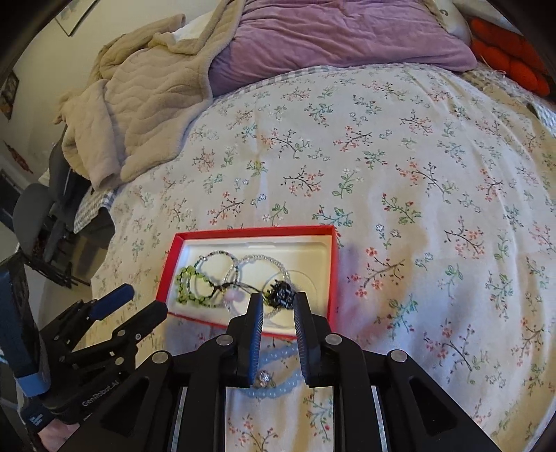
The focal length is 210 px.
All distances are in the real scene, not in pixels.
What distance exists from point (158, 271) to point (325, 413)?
294 mm

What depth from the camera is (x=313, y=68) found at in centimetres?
36.9

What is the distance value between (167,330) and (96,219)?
77.6 cm

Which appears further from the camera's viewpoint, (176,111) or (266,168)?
(176,111)

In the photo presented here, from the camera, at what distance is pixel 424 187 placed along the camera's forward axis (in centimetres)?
20.7

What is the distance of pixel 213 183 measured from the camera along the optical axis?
1.091ft

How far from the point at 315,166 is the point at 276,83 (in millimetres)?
269

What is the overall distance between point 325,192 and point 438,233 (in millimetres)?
143

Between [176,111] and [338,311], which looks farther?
[176,111]

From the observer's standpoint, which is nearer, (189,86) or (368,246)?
(368,246)

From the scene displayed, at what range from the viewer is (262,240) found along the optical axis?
0.204 meters

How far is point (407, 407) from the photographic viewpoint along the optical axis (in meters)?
0.041

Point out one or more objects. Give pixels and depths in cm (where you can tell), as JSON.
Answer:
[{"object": "purple pillow", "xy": [341, 35]}, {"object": "chair", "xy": [41, 216]}, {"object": "pale blue bead bracelet", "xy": [288, 374]}, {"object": "green bead bracelet", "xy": [185, 283]}, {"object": "red box", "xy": [334, 264], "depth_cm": 16.2}, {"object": "sparkly ring", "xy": [263, 377]}]

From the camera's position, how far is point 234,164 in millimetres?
341

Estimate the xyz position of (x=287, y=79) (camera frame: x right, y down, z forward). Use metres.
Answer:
(0.018, -0.362, 0.369)

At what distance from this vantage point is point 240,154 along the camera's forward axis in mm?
340

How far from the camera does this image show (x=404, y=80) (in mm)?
263

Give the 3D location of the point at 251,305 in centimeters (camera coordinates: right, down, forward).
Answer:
(-1.4, 3.2, 10.8)
